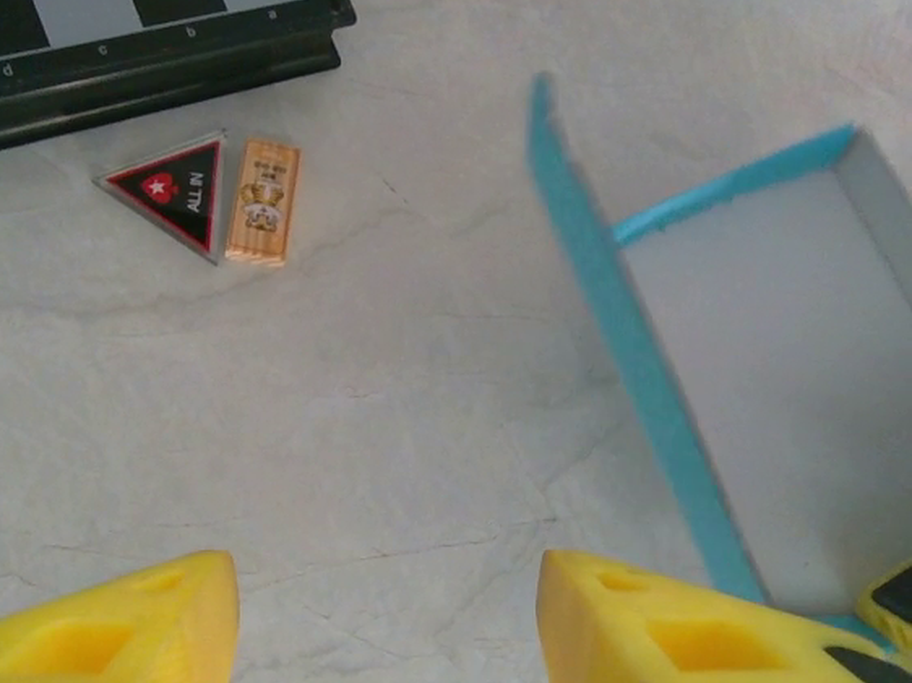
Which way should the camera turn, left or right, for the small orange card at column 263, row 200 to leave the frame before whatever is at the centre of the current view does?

right

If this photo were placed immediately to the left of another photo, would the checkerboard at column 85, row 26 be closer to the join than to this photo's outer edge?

no

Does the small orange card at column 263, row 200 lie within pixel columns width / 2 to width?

no

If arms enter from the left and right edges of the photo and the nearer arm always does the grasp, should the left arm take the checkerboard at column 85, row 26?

yes

